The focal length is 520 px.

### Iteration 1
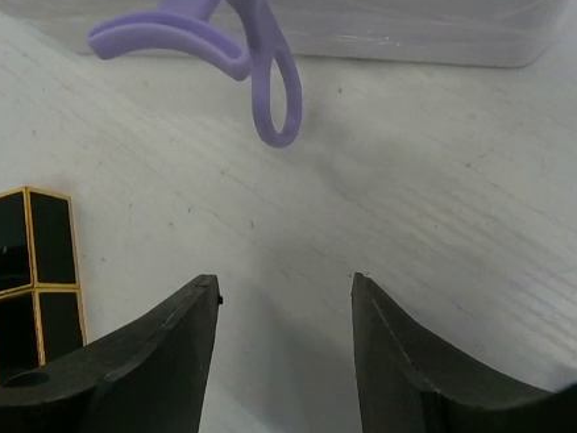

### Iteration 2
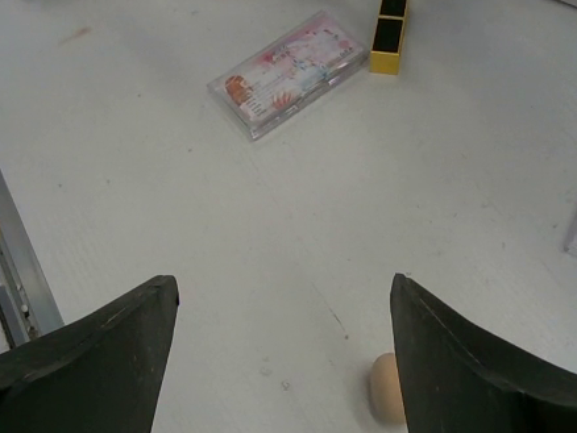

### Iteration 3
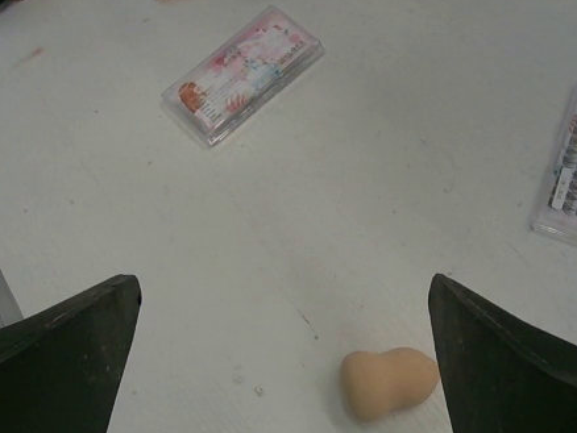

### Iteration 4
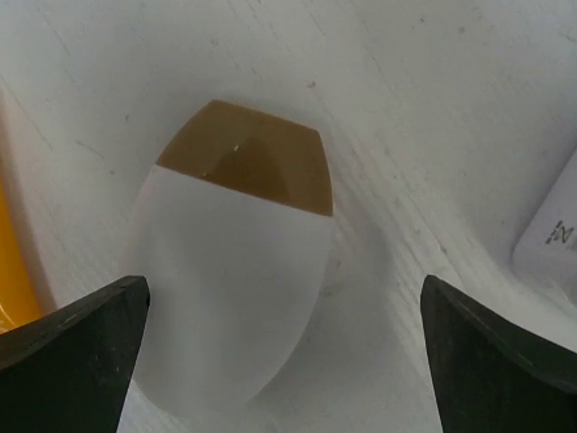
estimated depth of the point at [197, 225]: 15.6 cm
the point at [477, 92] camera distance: 17.3 cm
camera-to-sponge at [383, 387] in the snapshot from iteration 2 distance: 27.8 cm
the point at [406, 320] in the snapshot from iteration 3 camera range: 31.7 cm
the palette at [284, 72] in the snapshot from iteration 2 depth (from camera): 40.4 cm
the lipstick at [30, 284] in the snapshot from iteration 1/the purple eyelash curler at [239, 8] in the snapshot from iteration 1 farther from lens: the lipstick
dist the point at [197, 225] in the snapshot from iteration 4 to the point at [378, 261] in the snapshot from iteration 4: 6.3 cm
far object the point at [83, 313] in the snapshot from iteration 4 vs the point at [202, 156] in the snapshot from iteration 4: the point at [202, 156] in the snapshot from iteration 4
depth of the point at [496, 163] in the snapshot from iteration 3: 34.8 cm
